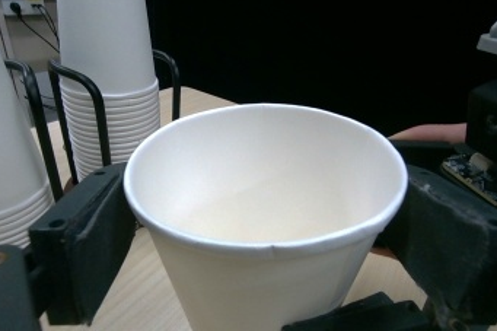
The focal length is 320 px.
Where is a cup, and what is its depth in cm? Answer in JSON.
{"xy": [267, 182], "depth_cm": 11.8}
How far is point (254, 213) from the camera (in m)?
0.123
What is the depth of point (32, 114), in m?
0.184
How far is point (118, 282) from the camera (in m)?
0.221
